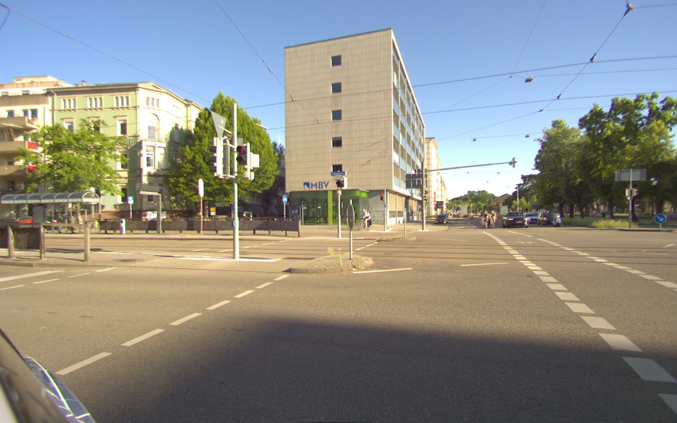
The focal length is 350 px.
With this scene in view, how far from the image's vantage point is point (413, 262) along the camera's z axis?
9.37 metres

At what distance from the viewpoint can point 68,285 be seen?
721 cm

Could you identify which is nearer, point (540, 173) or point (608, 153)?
point (608, 153)

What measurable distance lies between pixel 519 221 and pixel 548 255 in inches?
1031

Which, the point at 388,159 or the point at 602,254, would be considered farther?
the point at 388,159

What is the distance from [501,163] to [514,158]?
1224 millimetres

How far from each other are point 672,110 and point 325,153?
44.8 meters

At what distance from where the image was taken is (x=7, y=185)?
141ft

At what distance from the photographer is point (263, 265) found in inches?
354

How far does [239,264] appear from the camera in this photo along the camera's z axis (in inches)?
366

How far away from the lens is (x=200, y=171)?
128 feet

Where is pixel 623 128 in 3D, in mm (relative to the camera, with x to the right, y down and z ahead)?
(42501, -11716, 51558)

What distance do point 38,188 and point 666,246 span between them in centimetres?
5604

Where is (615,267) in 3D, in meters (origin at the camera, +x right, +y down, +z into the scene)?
(6.52, 1.27, 8.14)

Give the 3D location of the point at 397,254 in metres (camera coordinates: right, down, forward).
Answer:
(2.14, 1.44, 11.75)

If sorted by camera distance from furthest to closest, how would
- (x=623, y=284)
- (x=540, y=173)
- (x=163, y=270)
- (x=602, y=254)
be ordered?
(x=540, y=173) > (x=602, y=254) > (x=163, y=270) > (x=623, y=284)

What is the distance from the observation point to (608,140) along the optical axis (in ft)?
159

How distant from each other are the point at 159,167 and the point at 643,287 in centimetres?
4548

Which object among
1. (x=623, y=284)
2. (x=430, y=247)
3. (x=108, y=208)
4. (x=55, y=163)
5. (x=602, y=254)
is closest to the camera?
(x=623, y=284)

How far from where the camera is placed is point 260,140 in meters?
42.5

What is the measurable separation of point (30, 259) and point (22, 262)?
3.34 feet

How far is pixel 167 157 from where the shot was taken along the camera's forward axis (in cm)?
4189

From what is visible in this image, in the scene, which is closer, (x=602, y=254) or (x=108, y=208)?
(x=602, y=254)
